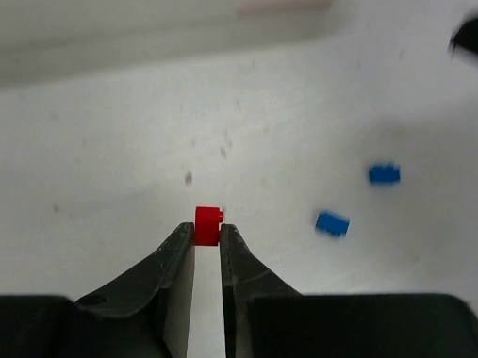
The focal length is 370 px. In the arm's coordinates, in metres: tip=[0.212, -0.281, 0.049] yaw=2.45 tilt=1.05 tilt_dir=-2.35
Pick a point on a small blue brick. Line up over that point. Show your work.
Small blue brick: at (331, 223)
Where the gripper would land: (213, 232)
Offset right in the image ≈ 0.070 m
Offset up in the image ≈ 0.006 m
Image right, in the arm's axes = (cos(yaw), sin(yaw)) = (cos(2.45), sin(2.45)) = (-0.770, 0.638)
Image up, in the arm's axes = (-sin(yaw), cos(yaw)) = (-0.638, -0.770)
Move = offset right × image right + offset up × image up = 0.070 × (-0.770, 0.638) + 0.006 × (-0.638, -0.770) = (-0.058, 0.040) m
Target = tip + move = (0.212, -0.281) + (-0.058, 0.040) = (0.154, -0.241) m
Length of the move = √((-0.058)² + 0.040²) = 0.070 m
Lined up before moving (within 0.02 m)? 0.070 ≥ 0.02, so no
